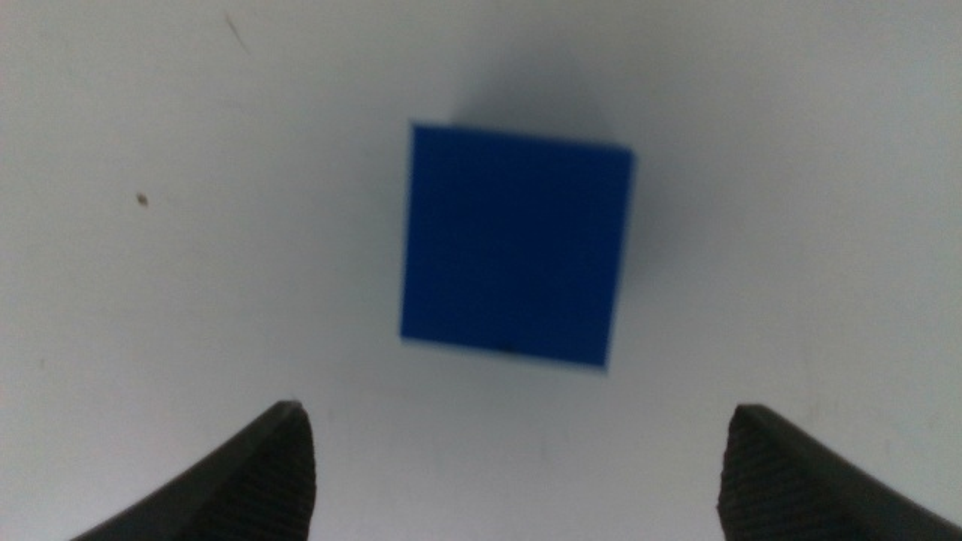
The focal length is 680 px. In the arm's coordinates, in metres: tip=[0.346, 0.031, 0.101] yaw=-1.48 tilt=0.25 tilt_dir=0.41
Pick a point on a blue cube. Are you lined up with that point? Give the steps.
Blue cube: at (516, 242)
Going straight down, the gripper lands at: (523, 342)
Offset right in the picture: about -0.001 m
Offset up in the picture: about 0.035 m
Picture right, in the arm's axes = (cos(yaw), sin(yaw)) = (cos(-1.48), sin(-1.48)) = (0.091, -0.996)
Picture up, in the arm's axes = (-sin(yaw), cos(yaw)) = (0.996, 0.091)
Move = offset right * picture right + offset up * picture up = -0.001 * (0.091, -0.996) + 0.035 * (0.996, 0.091) = (0.035, 0.004) m
New position = tip + move = (0.346, 0.031) + (0.035, 0.004) = (0.381, 0.035) m
Length of the move = sqrt(0.035^2 + 0.004^2) = 0.035 m
Lined up (within 0.02 m)? 0.035 >= 0.02, so no
